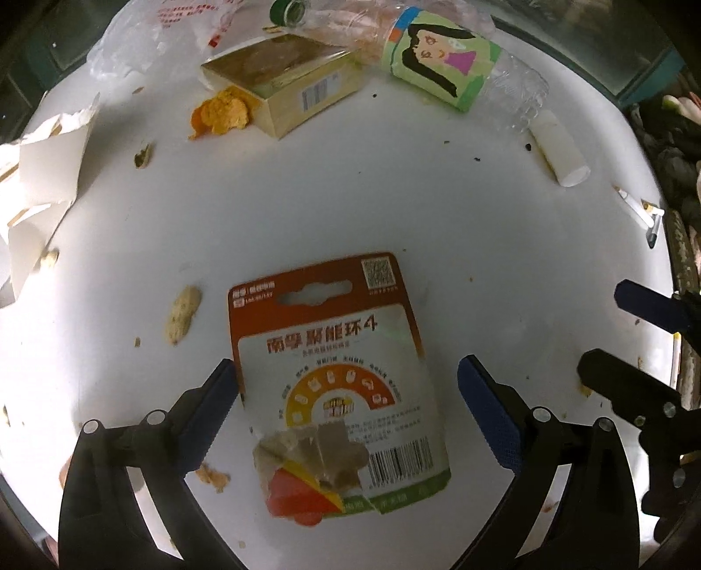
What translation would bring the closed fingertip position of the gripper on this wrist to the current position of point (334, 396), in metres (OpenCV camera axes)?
(-0.005, 0.009, -0.030)

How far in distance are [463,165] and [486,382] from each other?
0.129 meters

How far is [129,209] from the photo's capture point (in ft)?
0.403

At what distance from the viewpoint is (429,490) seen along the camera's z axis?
3.51 inches

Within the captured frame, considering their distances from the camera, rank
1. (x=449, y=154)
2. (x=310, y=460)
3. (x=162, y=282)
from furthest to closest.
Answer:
(x=449, y=154), (x=162, y=282), (x=310, y=460)

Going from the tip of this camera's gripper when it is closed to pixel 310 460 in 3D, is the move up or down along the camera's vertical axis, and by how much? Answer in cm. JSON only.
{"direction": "down", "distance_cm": 3.6}

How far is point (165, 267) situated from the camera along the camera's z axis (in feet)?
0.388

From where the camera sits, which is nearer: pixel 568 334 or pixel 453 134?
pixel 568 334

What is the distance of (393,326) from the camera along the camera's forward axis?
110 mm

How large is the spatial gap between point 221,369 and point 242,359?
0.011 meters

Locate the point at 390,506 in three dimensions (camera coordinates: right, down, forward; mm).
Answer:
(18, 95, 86)

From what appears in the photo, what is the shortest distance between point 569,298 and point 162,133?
0.302 meters

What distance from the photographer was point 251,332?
0.354 feet

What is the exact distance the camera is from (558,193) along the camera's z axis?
0.154 meters

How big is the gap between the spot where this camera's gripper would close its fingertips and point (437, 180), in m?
0.109

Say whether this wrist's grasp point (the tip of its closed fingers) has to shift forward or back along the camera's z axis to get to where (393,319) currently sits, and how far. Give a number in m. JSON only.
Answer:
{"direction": "back", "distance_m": 0.020}

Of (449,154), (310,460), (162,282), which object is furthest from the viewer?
(449,154)

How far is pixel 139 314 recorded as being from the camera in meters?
0.112

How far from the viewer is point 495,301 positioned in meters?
0.129

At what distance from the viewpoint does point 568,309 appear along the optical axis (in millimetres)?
133

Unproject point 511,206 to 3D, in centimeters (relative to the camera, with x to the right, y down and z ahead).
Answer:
(10.4, -5.0, 14.4)

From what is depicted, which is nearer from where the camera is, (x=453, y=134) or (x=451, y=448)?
(x=451, y=448)

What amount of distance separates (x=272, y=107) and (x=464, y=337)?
15.1 centimetres

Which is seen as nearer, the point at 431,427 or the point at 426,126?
the point at 431,427

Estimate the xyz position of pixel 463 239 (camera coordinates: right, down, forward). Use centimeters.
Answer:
(6.2, -2.5, 13.5)

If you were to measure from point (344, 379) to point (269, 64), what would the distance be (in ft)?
0.555
